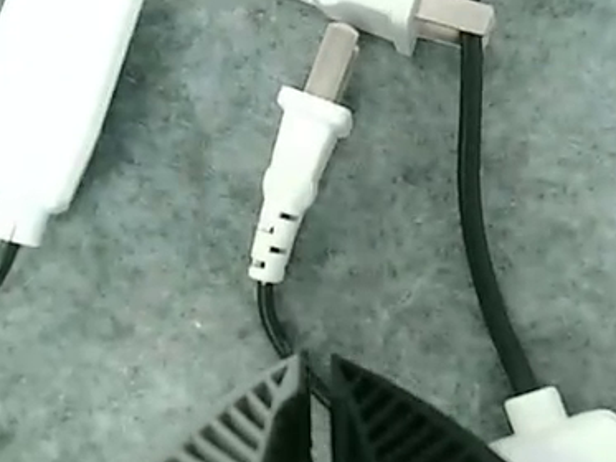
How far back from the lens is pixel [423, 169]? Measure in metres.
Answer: Around 0.166 m.
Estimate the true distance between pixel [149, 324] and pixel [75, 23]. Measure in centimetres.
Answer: Around 6.0 cm.
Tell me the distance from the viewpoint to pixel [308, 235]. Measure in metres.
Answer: Around 0.163 m.
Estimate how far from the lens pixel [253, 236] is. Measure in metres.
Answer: Around 0.163 m.
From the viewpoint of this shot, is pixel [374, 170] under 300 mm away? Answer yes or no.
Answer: Yes.
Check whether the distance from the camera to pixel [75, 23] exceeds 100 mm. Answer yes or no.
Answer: Yes.
